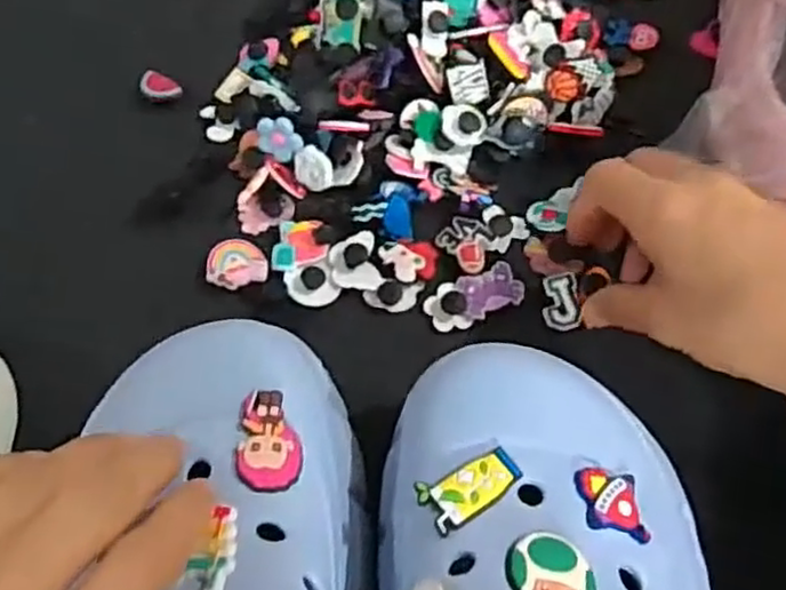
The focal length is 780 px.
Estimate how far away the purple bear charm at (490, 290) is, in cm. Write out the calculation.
Edges: (463, 311), (524, 286)
Actual span ≈ 3.1 cm
Apparent span = √((524 - 463)² + (311 - 286)²) = 66 px
Depth = focal length × actual span / apparent span = 780 × 3.1 / 66 = 36.6 cm
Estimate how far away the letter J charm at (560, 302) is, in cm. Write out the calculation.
Edges: (557, 274), (563, 332)
Actual span ≈ 2.7 cm
Apparent span = √((563 - 557)² + (332 - 274)²) = 58 px
Depth = focal length × actual span / apparent span = 780 × 2.7 / 58 = 36.3 cm
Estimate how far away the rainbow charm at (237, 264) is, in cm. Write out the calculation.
Edges: (205, 265), (269, 265)
Actual span ≈ 3.0 cm
Apparent span = 269 - 205 = 64 px
Depth = focal length × actual span / apparent span = 780 × 3.0 / 64 = 36.6 cm
